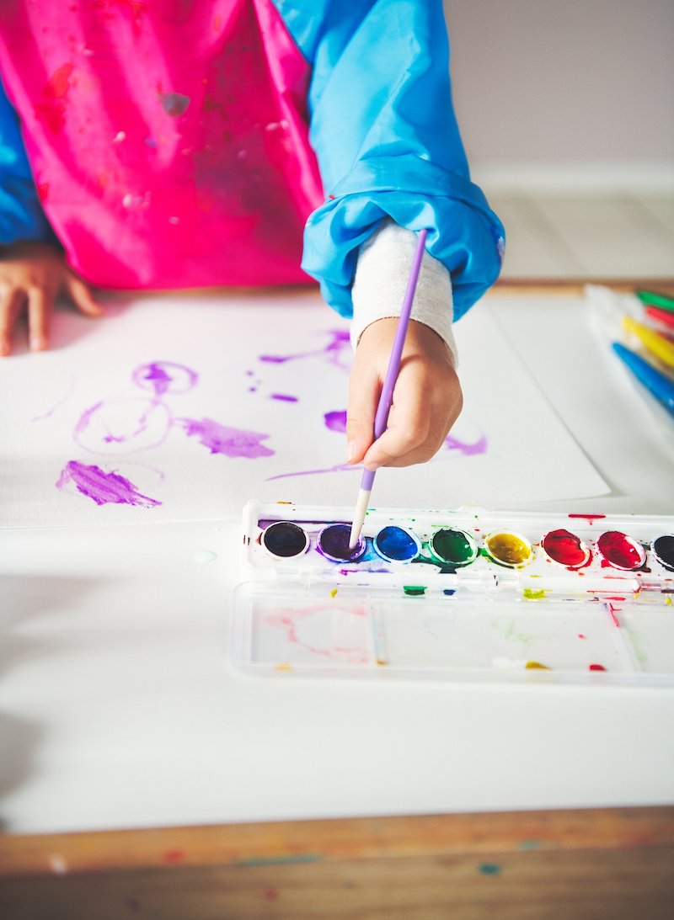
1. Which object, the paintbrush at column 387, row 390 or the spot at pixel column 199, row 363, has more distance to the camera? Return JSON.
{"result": "spot at pixel column 199, row 363"}
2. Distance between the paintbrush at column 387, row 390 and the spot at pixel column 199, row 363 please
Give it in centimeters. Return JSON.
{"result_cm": 18.8}
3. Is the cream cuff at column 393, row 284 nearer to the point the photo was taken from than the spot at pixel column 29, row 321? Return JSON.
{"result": true}
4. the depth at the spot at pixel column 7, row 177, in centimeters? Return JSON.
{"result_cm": 60.9}
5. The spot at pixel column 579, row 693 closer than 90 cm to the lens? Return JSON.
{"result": true}
